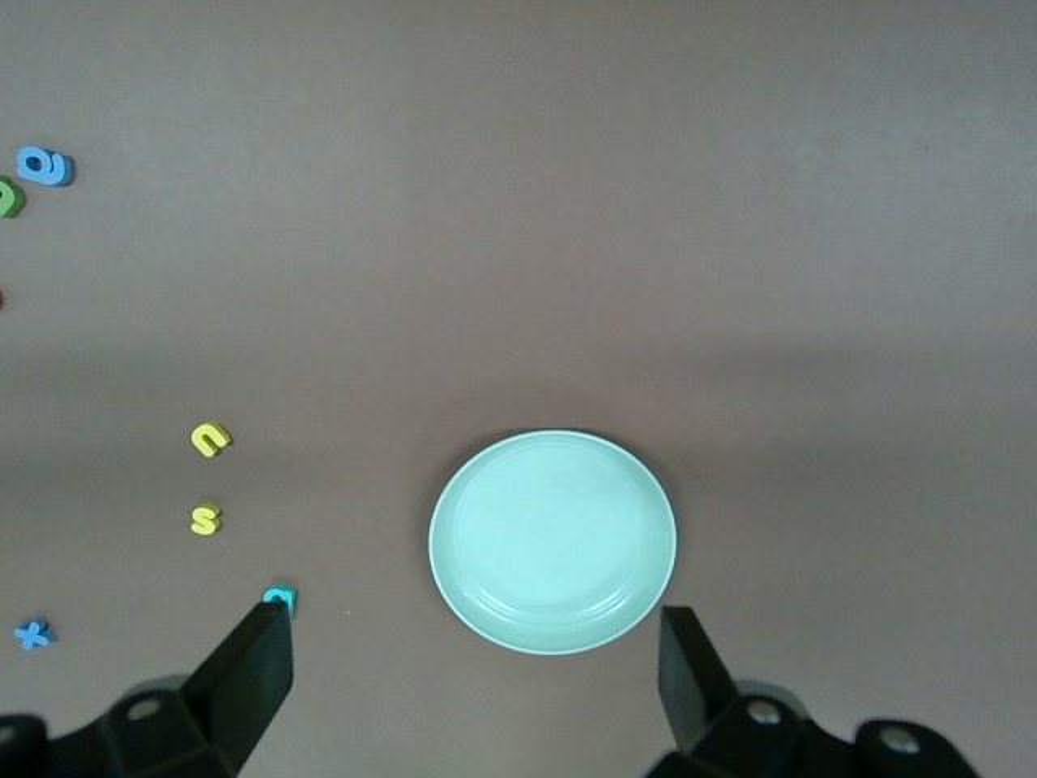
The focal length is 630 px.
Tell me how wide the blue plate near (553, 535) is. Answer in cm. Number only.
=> 19.6
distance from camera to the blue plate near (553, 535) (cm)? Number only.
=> 52.2
